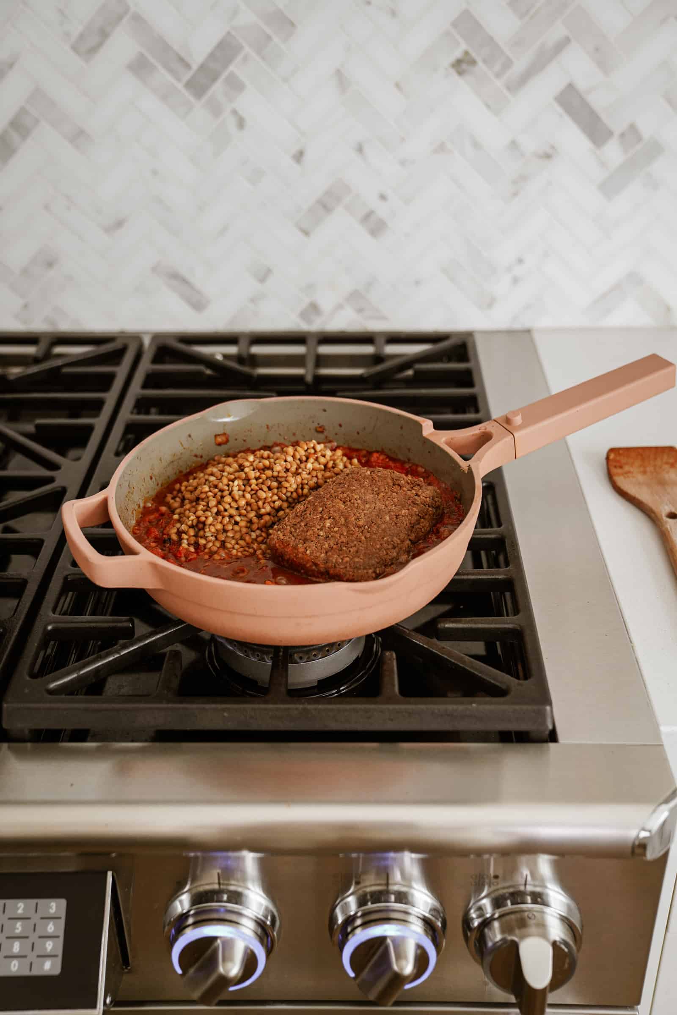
**Question:** How long is the pan rim seen at x=315, y=587 please?
**Answer:** close to 0.249m

**Question:** Estimate the actual length of the metal burner cap seen at x=298, y=660.
**Answer:** It's about 0.101m long.

**Question:** Figure out the length of the stove burner seen at x=301, y=665.
**Answer:** 0.123m, roughly.

**Question:** Determine the physical width of the stainless steel stove knob seen at x=219, y=939.
**Answer:** I'd estimate 0.074m.

**Question:** I'd like the distance from the camera to the ground meat patty seen at x=355, y=525.
**Answer:** Close to 0.922m.

